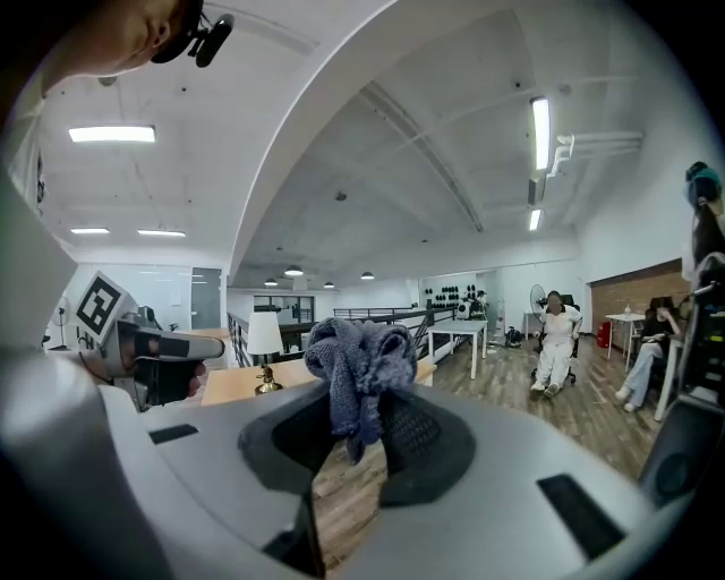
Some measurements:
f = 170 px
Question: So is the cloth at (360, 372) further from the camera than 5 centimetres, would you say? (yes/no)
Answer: yes

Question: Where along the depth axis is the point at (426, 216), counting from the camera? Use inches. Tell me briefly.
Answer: The depth of the point at (426, 216) is 162.6 inches.

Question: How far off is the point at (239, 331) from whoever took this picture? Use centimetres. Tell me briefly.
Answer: The point at (239, 331) sits 206.3 centimetres from the camera.

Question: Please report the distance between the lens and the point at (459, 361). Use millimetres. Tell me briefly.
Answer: The point at (459, 361) is at a depth of 2764 millimetres.

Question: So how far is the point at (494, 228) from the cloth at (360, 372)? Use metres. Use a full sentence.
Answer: A straight line from the point at (494, 228) to the cloth at (360, 372) would be 6.100 metres long.

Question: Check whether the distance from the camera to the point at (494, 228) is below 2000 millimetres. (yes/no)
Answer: no

